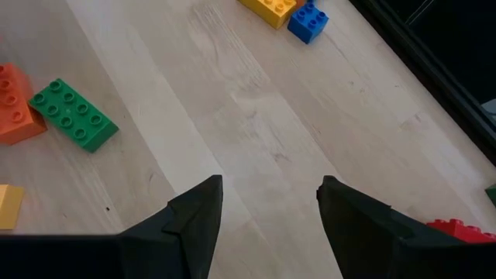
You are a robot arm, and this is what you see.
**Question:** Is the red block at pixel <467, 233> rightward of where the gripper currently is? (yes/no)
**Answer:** yes

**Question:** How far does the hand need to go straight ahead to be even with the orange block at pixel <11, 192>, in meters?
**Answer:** That'd be 0.07 meters.

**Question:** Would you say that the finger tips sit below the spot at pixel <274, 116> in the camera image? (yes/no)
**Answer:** Yes.

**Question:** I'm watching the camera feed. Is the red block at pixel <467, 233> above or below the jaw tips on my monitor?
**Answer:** In the photo, the red block at pixel <467, 233> is below the jaw tips.

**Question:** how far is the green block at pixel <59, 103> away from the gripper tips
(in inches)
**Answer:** The green block at pixel <59, 103> is 8 inches away.

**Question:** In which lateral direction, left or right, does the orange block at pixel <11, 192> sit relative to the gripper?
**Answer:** Left.

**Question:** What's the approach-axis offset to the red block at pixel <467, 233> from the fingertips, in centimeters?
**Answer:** 7 centimeters ahead.

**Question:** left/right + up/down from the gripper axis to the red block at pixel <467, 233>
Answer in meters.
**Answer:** To line the gripper up with the red block at pixel <467, 233> in its own frame, it should move 0.18 meters to the right and 0.09 meters down.

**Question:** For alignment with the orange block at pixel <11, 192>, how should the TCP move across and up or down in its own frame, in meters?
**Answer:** The alignment correction needed for the orange block at pixel <11, 192> in the gripper's own frame is 0.19 meters to the left and 0.05 meters down.

